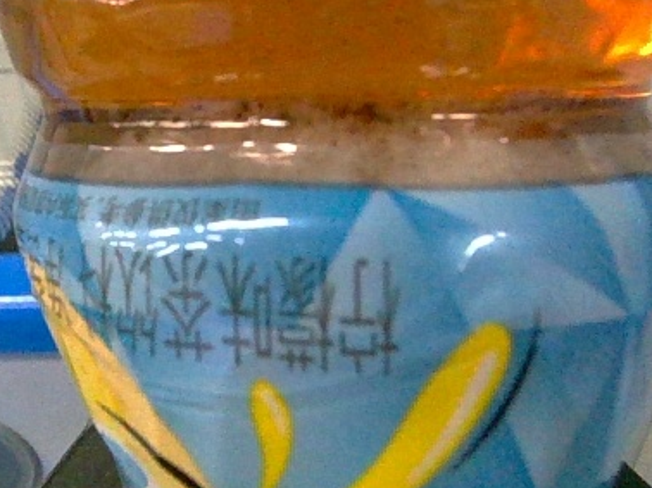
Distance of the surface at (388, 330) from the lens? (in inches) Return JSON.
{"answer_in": 2.2}
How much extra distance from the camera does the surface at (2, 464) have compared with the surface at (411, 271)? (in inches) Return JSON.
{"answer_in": 9.3}
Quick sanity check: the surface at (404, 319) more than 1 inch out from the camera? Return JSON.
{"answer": true}
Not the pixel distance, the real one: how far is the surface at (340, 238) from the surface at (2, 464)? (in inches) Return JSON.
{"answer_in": 11.5}
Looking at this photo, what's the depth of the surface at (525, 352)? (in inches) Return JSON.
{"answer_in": 2.3}
